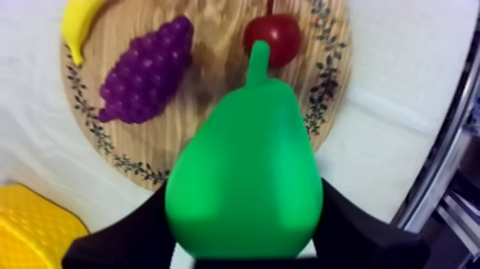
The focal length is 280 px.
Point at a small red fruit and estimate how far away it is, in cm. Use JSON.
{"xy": [273, 29], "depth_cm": 21.9}
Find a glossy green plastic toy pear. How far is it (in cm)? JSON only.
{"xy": [221, 212], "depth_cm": 9.3}
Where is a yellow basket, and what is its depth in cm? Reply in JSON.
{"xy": [41, 229], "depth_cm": 29.6}
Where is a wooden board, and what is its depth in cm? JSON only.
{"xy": [141, 147], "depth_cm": 31.1}
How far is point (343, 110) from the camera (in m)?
0.277
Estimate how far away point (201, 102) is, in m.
0.292
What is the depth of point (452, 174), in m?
0.283
